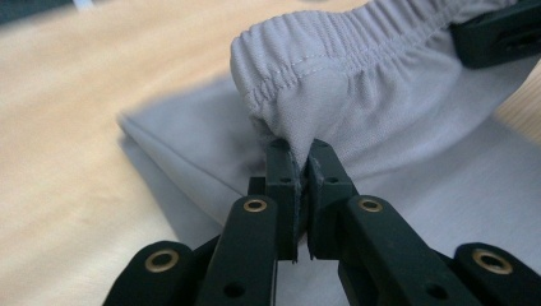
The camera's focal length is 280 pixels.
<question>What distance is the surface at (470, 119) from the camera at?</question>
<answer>12.9 centimetres</answer>
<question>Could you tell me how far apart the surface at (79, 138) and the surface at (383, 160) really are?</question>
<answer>18.6 centimetres</answer>
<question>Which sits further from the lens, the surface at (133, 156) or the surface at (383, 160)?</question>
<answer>the surface at (133, 156)</answer>
